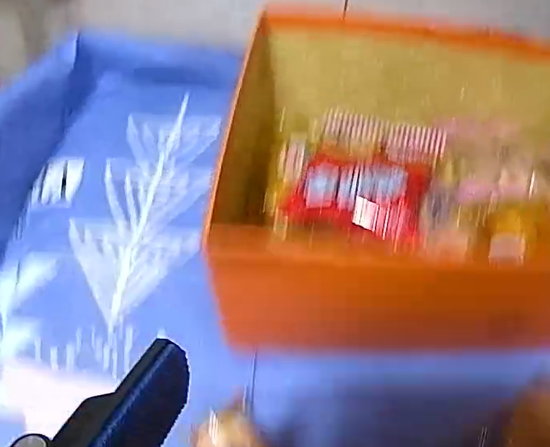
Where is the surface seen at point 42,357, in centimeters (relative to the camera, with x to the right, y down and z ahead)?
(-16.0, 8.8, 30.1)

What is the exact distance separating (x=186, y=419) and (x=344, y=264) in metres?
0.14

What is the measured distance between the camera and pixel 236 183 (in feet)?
0.91

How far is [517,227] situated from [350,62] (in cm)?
18.0

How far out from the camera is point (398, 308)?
0.804 ft

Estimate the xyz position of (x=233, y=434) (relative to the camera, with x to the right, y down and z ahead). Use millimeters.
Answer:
(-26, 112, 250)

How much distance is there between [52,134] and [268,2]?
0.24 m

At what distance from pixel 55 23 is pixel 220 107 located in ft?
0.75

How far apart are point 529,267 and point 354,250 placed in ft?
0.28

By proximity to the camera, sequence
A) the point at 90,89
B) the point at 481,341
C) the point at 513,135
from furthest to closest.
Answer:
the point at 90,89, the point at 513,135, the point at 481,341

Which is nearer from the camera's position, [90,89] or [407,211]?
[407,211]

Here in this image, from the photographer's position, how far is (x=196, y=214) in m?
0.38

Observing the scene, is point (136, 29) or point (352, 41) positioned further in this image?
point (136, 29)

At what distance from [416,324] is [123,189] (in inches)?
9.96

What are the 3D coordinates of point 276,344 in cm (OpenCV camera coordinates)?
(-0.1, 7.1, 29.1)

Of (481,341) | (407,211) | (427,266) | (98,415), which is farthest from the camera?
(407,211)

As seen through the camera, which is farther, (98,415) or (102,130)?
(102,130)

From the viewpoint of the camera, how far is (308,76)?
1.276 ft

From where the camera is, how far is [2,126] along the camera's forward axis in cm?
37.1

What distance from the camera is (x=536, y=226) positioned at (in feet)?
1.00

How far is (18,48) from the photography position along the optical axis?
50.5cm

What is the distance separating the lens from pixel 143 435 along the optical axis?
0.09 m

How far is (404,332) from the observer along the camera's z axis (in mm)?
268
